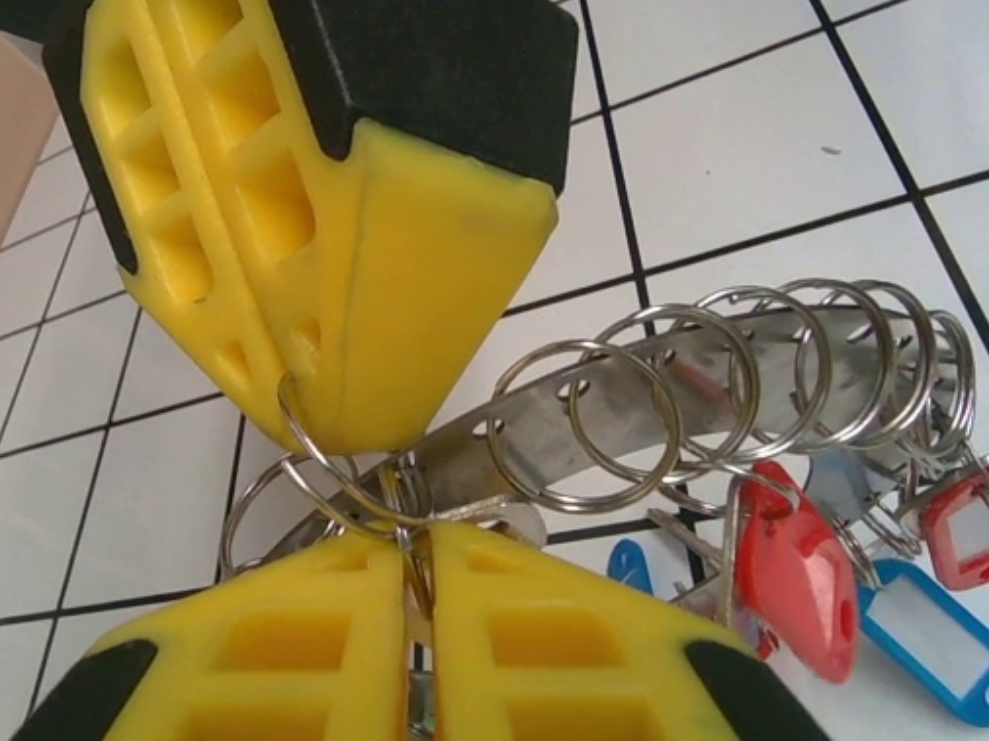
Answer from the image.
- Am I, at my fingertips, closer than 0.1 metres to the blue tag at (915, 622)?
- No.
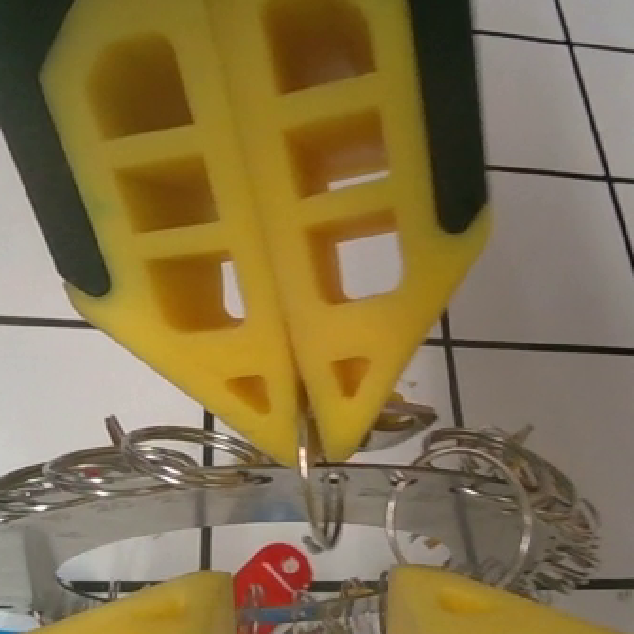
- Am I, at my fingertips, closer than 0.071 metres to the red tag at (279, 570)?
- No.
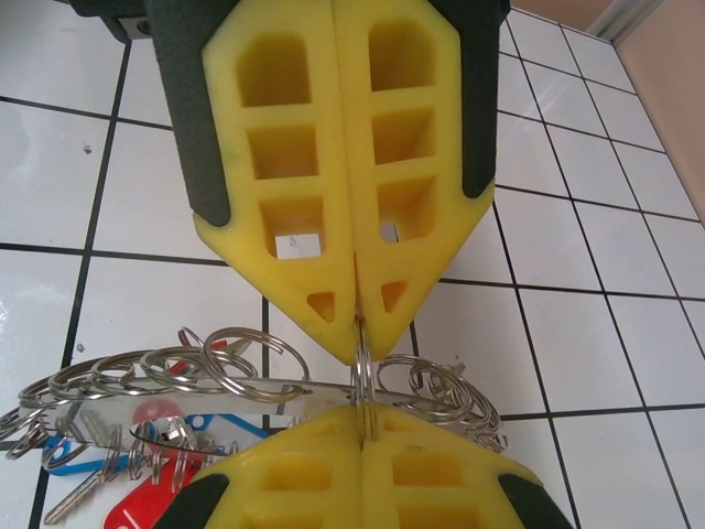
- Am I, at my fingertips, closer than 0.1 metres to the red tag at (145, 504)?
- No.
